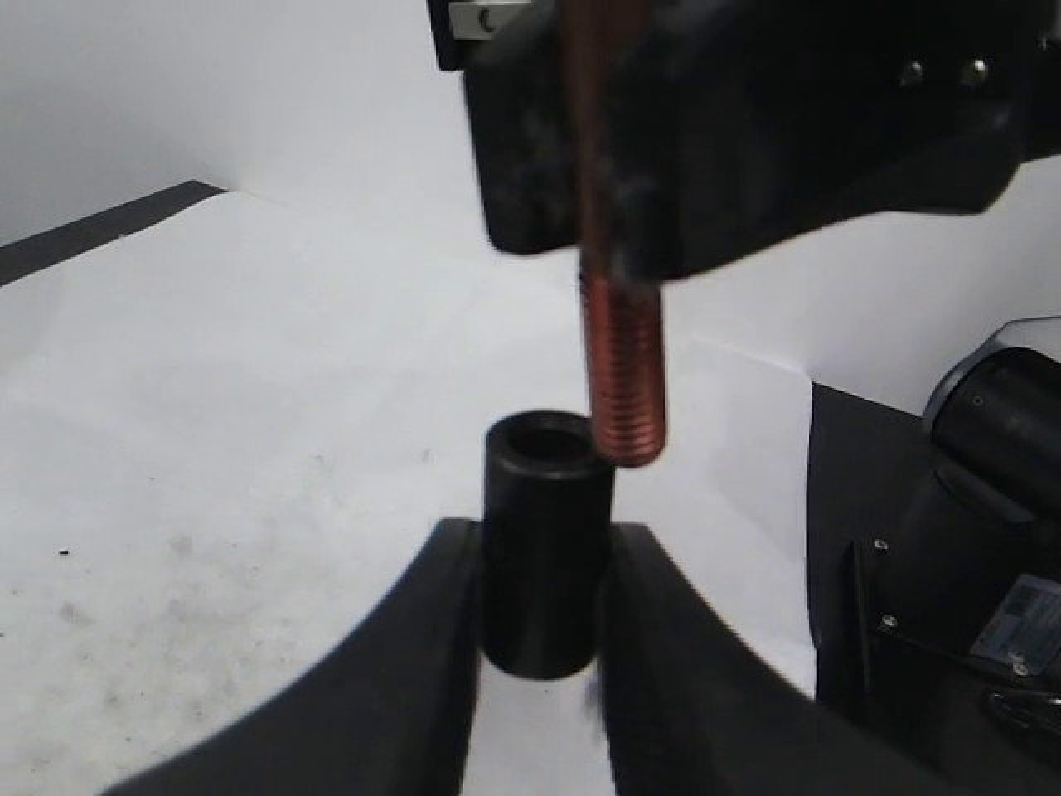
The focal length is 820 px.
Find the depth of the black cylindrical metal sleeve at pixel 547,518. Measure in cm.
=> 10.6
Determine whether the black cylindrical metal sleeve at pixel 547,518 is wider than 3 centimetres. Yes or no?
=> No.
Tell me how long the black cylindrical metal sleeve at pixel 547,518 is, end to end. Measure in cm.
=> 3.8
